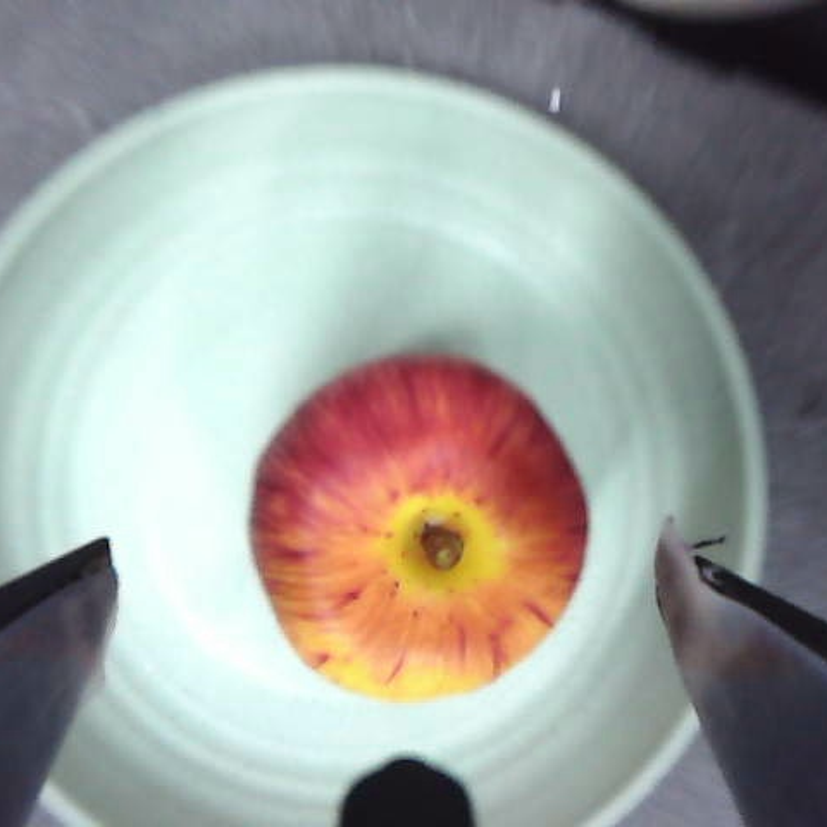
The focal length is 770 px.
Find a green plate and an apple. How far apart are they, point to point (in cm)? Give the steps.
Green plate: at (174, 310), depth ~ 20.9 cm
Apple: at (422, 526), depth ~ 14.5 cm
Difference in the image plane ~ 8.1 cm
Depth difference = 20.9 - 14.5 = 6.4 cm
Total distance = sqrt(difference in the image plane**2 + depth difference**2) = sqrt(8.1**2 + 6.4**2) = 10.3 cm
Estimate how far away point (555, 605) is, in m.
0.151
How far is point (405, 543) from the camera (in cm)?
14.5
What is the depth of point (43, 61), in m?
0.217
